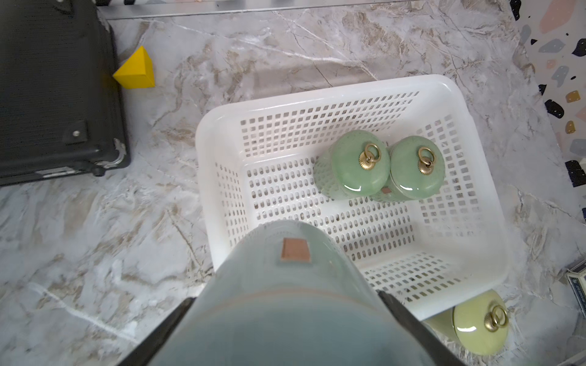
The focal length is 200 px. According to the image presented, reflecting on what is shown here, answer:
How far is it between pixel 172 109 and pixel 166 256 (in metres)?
0.20

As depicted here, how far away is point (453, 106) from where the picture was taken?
0.28 metres

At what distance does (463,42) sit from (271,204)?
505 millimetres

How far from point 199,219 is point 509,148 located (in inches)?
23.45

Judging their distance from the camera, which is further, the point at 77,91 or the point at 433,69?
the point at 433,69

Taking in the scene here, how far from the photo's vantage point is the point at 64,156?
230 millimetres

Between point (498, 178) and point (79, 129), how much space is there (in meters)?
0.67

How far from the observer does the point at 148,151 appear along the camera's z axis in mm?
300

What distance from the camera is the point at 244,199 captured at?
30.3 centimetres

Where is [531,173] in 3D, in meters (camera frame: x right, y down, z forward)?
(0.486, -0.032, 0.412)

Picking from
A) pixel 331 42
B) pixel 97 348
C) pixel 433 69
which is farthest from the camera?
pixel 433 69

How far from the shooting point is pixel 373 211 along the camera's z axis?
34.3 centimetres

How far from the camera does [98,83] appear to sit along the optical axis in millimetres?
248

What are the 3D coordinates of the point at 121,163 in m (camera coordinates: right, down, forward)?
(-0.222, -0.032, 0.270)

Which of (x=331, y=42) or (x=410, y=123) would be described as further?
(x=331, y=42)

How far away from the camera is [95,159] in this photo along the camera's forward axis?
0.24m

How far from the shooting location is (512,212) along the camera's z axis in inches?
15.49

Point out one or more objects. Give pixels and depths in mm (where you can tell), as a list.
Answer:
- yellow triangular block (136,69): 284 mm
- white perforated basket (203,141): 212 mm
- pale blue-grey canister (285,285)
- flat black case (57,95): 235 mm
